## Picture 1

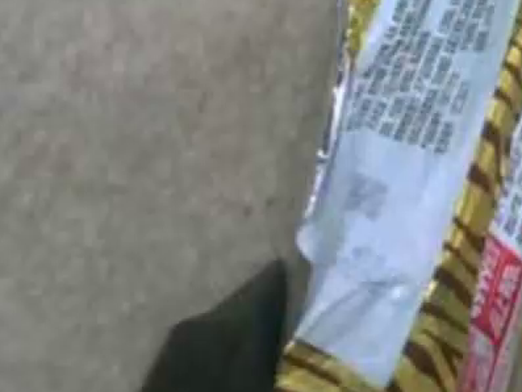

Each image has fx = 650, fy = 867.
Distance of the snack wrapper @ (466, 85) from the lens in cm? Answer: 13.7
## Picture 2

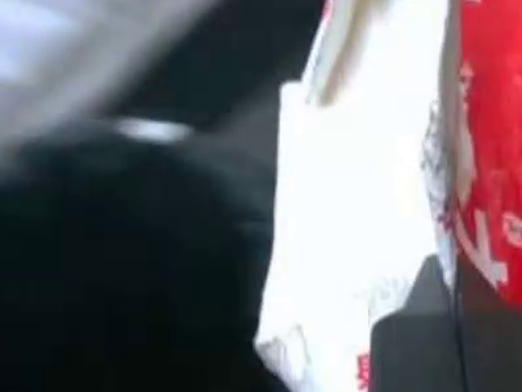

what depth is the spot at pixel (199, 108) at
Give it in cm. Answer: 92.7
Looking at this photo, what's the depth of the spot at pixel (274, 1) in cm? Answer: 97.8
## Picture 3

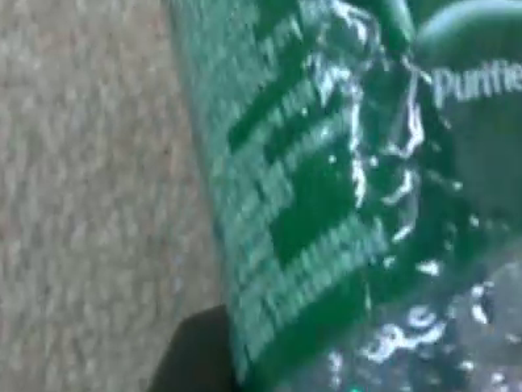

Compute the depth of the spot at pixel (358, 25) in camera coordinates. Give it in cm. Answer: 8.4
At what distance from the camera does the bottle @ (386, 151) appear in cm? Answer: 8.1
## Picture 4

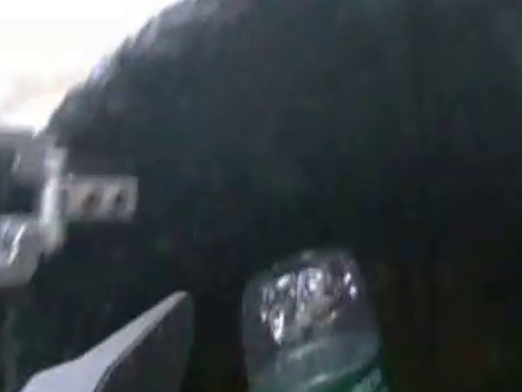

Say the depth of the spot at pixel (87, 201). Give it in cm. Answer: 26.1
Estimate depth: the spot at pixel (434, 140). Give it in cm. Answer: 25.8
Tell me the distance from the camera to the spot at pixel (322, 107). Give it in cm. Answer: 26.4
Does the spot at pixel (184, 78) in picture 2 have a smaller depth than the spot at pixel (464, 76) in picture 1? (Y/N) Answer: N
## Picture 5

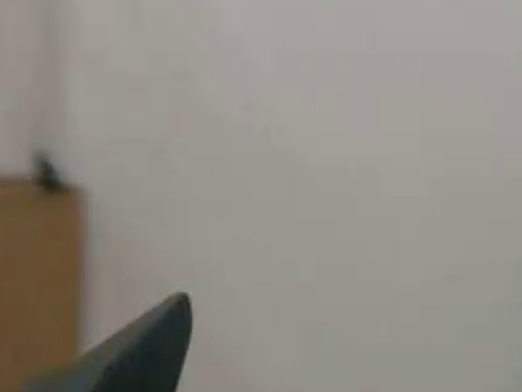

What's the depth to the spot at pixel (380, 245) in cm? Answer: 96.1
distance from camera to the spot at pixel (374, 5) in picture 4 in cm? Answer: 24.3
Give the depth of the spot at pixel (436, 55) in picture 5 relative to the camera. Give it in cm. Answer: 92.5
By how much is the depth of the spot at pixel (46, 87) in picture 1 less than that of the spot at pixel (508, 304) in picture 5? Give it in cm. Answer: 74.1
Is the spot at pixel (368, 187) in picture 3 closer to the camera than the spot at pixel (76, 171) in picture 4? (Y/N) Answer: Y
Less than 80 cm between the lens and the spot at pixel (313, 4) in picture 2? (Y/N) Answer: N
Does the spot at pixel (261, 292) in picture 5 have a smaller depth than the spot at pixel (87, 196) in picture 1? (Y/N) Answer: N
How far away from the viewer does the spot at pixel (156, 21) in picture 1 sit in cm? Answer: 16.0
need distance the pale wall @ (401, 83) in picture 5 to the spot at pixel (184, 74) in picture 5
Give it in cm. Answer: 34.2
